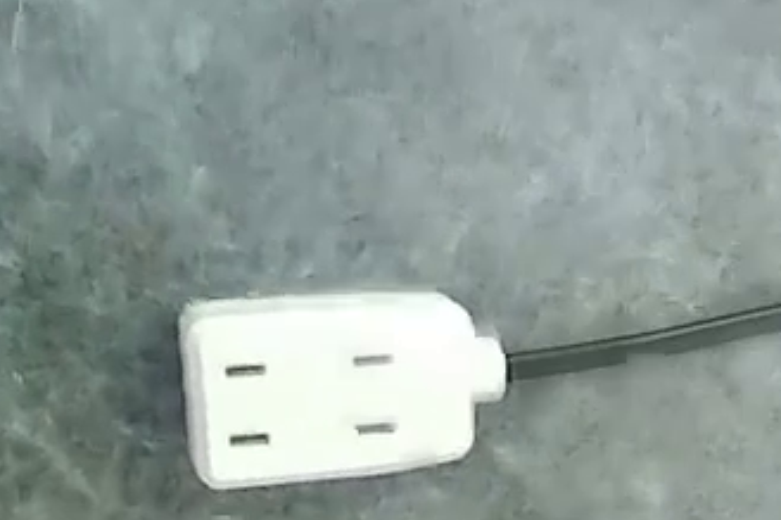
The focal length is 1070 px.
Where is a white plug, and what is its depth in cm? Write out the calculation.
Pixel: (333, 385)
Edges: (185, 397), (504, 373)
Span in pixels = √((504 − 185)² + (397 − 373)²) = 320 px
True span ≈ 5.6 cm
Depth = focal length × true span ÷ span in pixels = 1070 × 5.6 ÷ 320 = 18.7 cm
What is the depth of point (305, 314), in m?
0.172
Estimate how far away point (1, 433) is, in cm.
19.2
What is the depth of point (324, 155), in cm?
18.4
